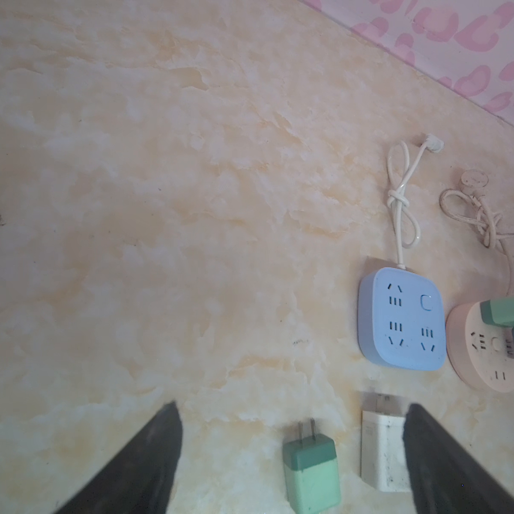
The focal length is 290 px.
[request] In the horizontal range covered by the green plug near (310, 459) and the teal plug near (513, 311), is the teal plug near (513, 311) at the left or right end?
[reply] right
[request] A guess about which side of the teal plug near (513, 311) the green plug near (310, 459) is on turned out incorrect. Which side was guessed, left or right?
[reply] right
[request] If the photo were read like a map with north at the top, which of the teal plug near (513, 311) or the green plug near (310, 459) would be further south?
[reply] the green plug
